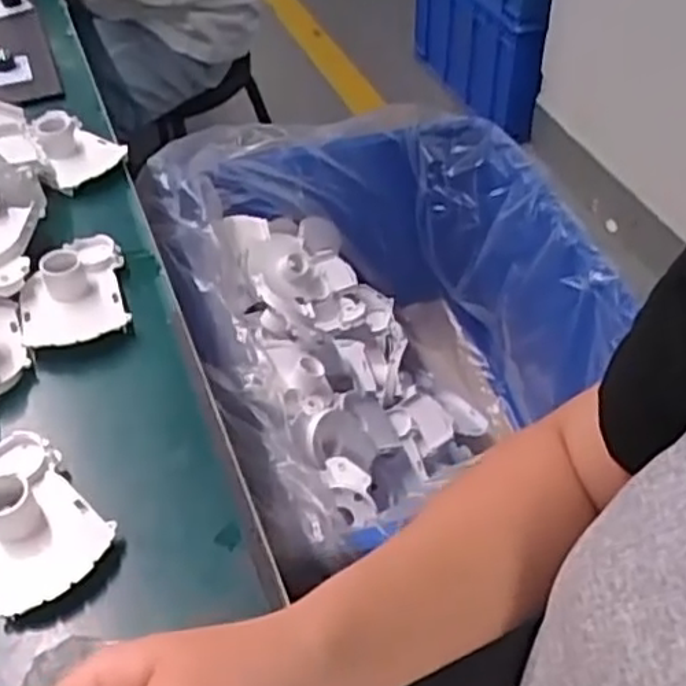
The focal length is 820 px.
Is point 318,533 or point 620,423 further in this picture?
point 318,533

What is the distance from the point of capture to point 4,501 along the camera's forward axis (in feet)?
1.399

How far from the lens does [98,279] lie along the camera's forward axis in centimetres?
56.5

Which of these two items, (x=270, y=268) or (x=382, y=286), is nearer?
(x=270, y=268)

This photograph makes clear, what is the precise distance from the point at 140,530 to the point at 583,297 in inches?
20.27

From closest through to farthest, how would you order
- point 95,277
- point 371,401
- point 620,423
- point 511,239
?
1. point 620,423
2. point 95,277
3. point 371,401
4. point 511,239

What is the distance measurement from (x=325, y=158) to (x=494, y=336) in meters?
0.290

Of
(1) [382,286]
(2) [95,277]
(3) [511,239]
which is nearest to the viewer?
(2) [95,277]

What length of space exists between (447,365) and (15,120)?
664mm

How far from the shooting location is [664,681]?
0.859ft

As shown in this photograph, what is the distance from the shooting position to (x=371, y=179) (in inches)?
38.56

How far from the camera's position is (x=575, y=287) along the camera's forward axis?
0.809m

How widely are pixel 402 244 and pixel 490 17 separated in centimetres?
76.0

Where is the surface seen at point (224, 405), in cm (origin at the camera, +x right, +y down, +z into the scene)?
(-9.4, 4.9, 65.1)

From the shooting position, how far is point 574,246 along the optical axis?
0.801 metres

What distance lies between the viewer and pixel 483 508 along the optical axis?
1.208 feet

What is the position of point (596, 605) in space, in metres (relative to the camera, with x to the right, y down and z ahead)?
(0.090, 0.093, 0.291)

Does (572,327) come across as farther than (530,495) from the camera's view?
Yes

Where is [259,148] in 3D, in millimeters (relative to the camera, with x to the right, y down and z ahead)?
(-91, -213, 913)

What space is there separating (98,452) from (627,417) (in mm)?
296

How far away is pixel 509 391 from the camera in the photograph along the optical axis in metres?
1.004

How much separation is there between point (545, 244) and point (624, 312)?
13.1cm

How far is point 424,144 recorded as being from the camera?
0.933 m
